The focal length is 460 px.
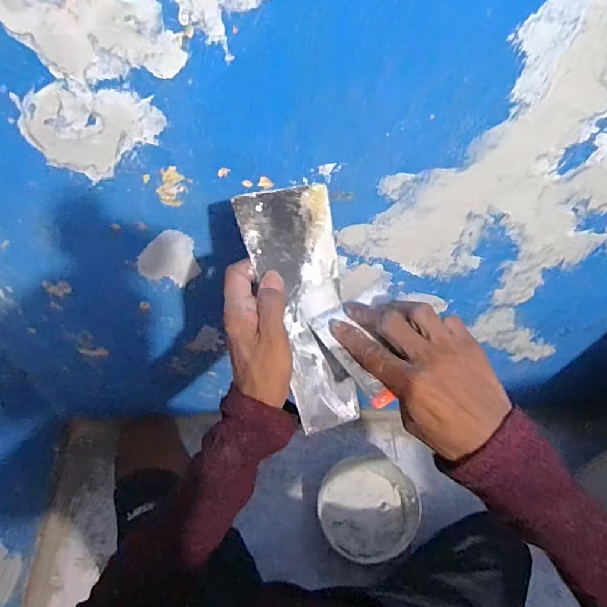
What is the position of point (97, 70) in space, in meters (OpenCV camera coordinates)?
(-0.163, -0.186, 0.363)

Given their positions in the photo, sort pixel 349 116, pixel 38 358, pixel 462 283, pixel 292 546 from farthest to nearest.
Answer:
pixel 292 546
pixel 38 358
pixel 462 283
pixel 349 116

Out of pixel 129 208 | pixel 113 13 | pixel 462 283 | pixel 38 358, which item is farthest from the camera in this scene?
pixel 38 358

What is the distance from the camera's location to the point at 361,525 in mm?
871

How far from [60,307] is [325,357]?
431mm

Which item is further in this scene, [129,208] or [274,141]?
[129,208]

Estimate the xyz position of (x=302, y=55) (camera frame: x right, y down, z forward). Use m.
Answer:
(-0.001, -0.196, 0.361)

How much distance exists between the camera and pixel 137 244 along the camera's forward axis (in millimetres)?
528

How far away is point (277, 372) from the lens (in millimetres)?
371

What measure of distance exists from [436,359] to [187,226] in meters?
0.321

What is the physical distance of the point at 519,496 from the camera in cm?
31.1

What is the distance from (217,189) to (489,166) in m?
0.275

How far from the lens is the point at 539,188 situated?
47.9 cm

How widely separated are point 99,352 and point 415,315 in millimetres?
570

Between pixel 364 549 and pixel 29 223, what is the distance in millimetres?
754

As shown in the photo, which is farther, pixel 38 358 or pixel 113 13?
pixel 38 358

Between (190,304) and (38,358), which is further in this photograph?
(38,358)

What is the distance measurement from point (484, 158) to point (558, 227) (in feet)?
0.506

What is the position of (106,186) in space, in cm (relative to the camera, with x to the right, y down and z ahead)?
(-19.8, -11.8, 45.8)

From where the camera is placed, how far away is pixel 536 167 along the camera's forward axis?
0.457m

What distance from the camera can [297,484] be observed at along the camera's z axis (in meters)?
0.928

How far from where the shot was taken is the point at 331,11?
0.335 metres

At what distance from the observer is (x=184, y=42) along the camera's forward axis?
34.8 cm
